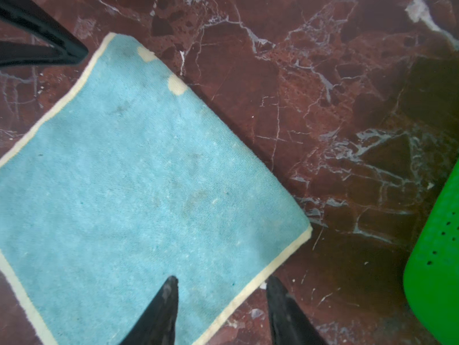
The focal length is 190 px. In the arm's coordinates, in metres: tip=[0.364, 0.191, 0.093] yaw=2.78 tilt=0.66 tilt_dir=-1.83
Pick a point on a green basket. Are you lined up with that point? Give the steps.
Green basket: pixel (440, 279)
Spot straight below the gripper: (225, 252)
Offset right in the picture ~ 0.139 m
Offset up in the picture ~ -0.007 m
Picture right, in the arm's axes = (cos(yaw), sin(yaw)) = (cos(2.78), sin(2.78)) = (-0.935, 0.354)
Picture up, in the arm's axes = (-sin(yaw), cos(yaw)) = (-0.354, -0.935)
Move = offset right * picture right + offset up * picture up = 0.139 * (-0.935, 0.354) + (-0.007) * (-0.354, -0.935) = (-0.127, 0.056) m
Target = tip + move = (0.364, 0.191) + (-0.127, 0.056) = (0.237, 0.247) m
Distance to move = sqrt((-0.127)**2 + 0.056**2) = 0.139 m
Lined up (within 0.02 m)? 0.139 >= 0.02, so no
